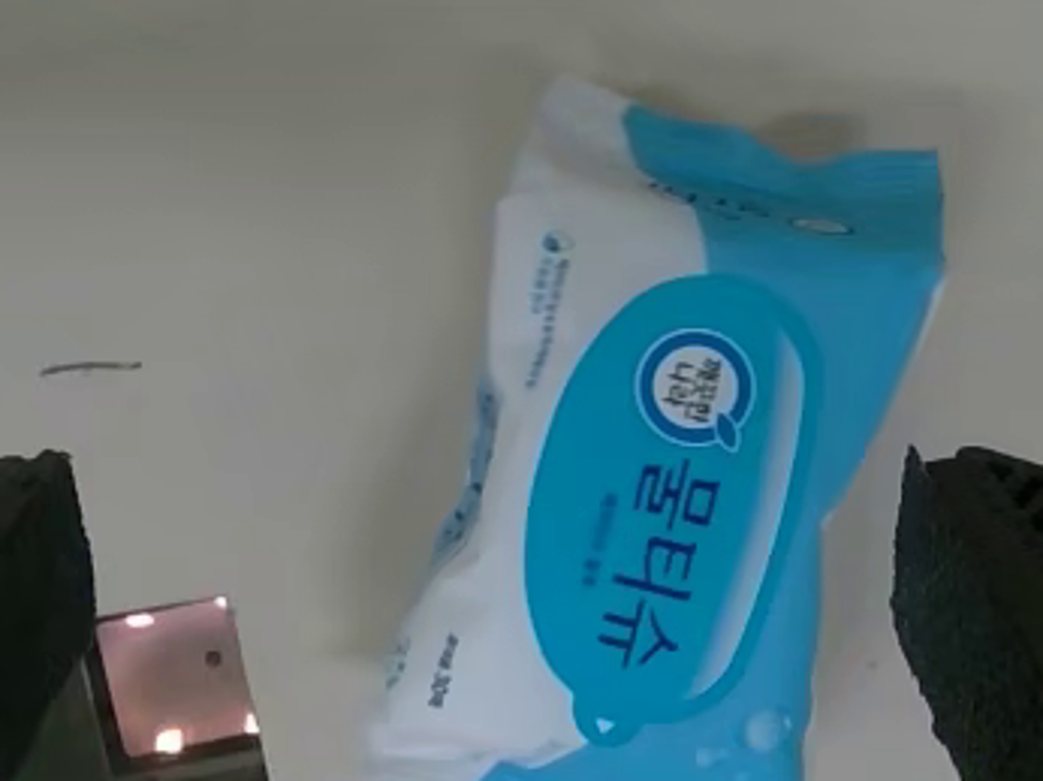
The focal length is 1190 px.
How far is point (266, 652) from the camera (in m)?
0.269
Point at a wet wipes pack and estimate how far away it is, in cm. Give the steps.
Location: (706, 303)
Endpoints: (473, 436), (820, 527)
Size in pixels = √((820 − 473)² + (527 − 436)²) = 359 px
True size ≈ 6.4 cm
Depth = focal length × true size / size in pixels = 1190 × 6.4 / 359 = 21.2 cm
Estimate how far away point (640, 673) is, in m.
0.204
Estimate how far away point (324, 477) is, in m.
0.266
